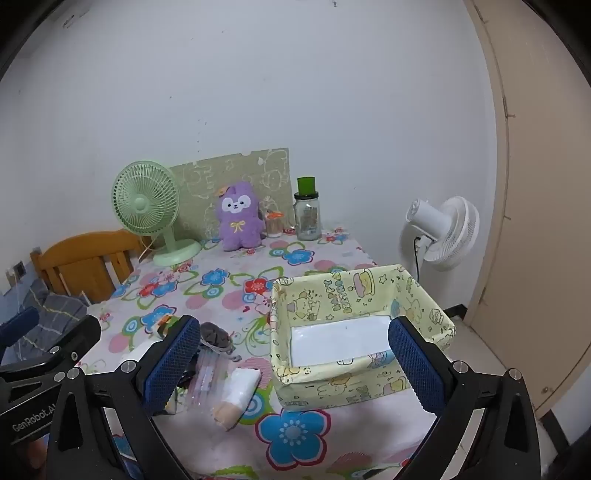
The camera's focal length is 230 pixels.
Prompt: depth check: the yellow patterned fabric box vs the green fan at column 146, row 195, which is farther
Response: the green fan

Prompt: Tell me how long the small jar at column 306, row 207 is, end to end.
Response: 185 mm

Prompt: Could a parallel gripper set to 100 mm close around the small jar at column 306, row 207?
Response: yes

